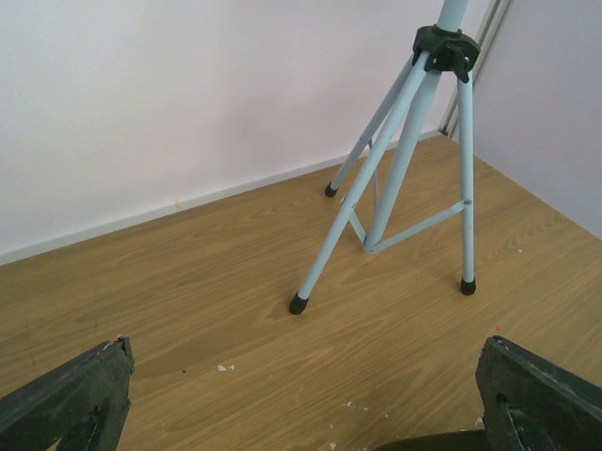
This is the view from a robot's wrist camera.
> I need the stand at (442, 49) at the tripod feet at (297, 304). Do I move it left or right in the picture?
left
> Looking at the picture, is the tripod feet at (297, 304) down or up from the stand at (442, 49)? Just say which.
down
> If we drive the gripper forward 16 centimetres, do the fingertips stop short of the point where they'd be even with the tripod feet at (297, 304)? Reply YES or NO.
YES
